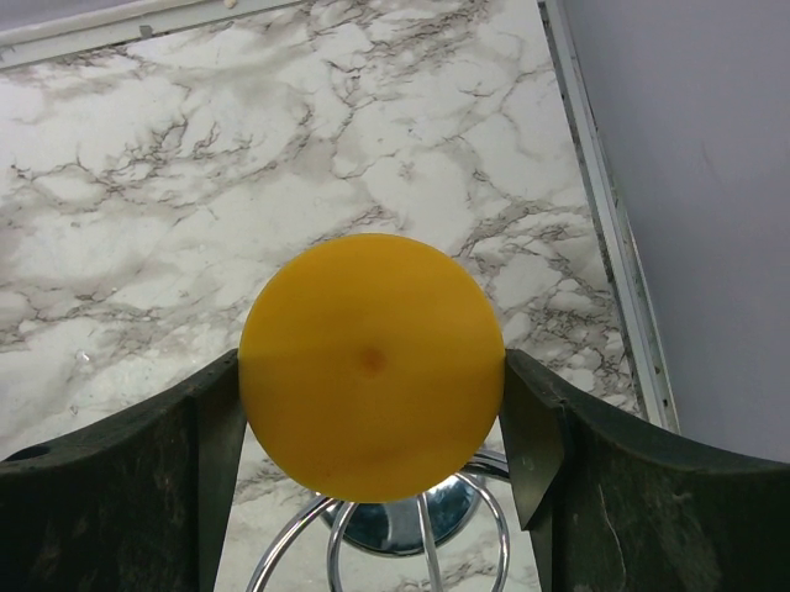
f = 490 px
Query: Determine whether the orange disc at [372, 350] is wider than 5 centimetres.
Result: yes
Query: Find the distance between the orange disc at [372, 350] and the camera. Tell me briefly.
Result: The camera sees the orange disc at [372, 350] at a depth of 12.7 centimetres.
